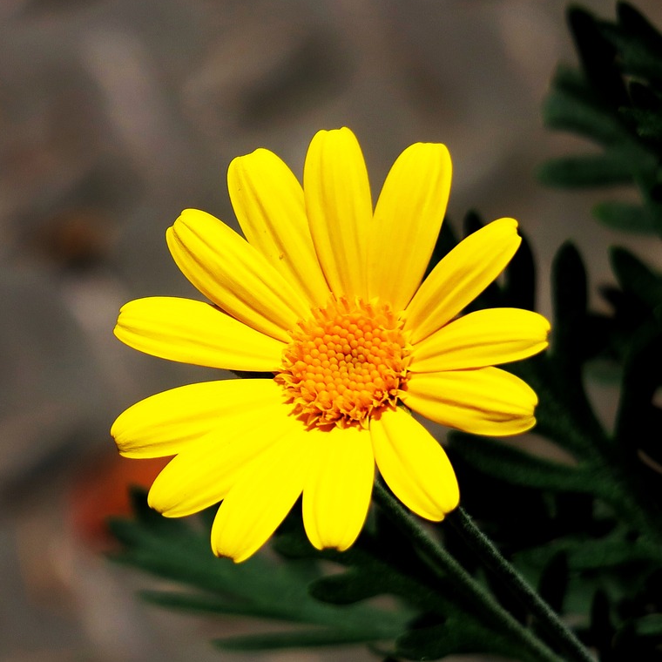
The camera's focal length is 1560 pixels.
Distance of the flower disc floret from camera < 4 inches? No
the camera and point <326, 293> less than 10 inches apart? Yes
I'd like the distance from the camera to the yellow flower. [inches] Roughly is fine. 7 inches
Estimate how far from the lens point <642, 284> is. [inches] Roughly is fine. 7 inches
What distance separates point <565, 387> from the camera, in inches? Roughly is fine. 7 inches
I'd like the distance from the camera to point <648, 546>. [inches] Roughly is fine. 7 inches
